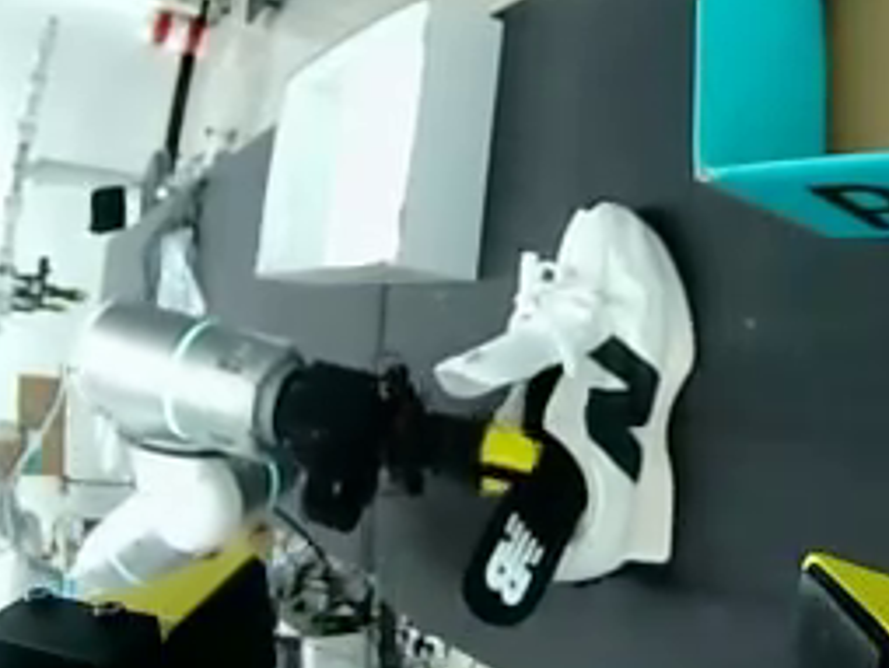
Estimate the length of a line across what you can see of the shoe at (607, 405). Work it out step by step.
Real size ≈ 21.7 cm
Endpoints: (523, 267), (670, 509)
Apparent size = √((670 − 523)² + (509 − 267)²) = 283 px
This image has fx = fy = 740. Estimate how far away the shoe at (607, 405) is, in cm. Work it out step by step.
Distance = focal length × real size ÷ apparent size = 740 × 21.7 ÷ 283 = 56.7 cm
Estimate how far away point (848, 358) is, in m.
0.460
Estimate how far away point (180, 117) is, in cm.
456.2
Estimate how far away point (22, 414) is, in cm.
353.6
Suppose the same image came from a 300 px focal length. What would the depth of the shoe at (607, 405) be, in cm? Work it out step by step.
Distance = focal length × real size ÷ apparent size = 300 × 21.7 ÷ 283 = 23.0 cm
